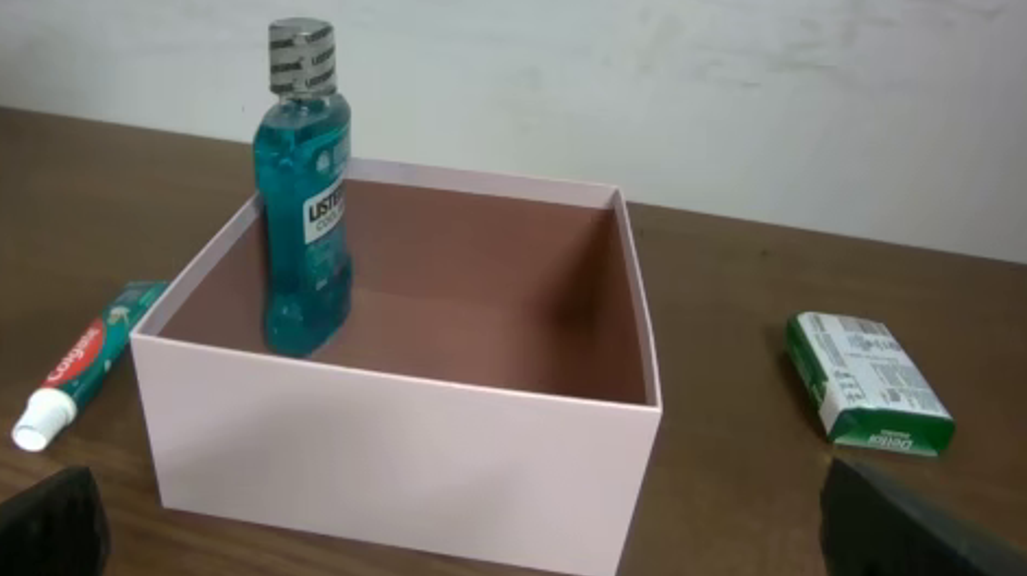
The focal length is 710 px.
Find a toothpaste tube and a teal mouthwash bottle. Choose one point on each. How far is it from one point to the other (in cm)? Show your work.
Toothpaste tube: pixel (70, 387), depth ≈ 33.8 cm
Teal mouthwash bottle: pixel (304, 132), depth ≈ 33.3 cm
Gap in the image plane ≈ 16.6 cm
Depth gap = 33.8 - 33.3 = 0.5 cm
Straight-line distance = sqrt(gap in the image plane^2 + depth gap^2) = sqrt(16.6^2 + 0.5^2) = 16.6 cm
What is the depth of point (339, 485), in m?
0.274
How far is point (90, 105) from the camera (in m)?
0.707
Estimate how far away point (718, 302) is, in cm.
48.0
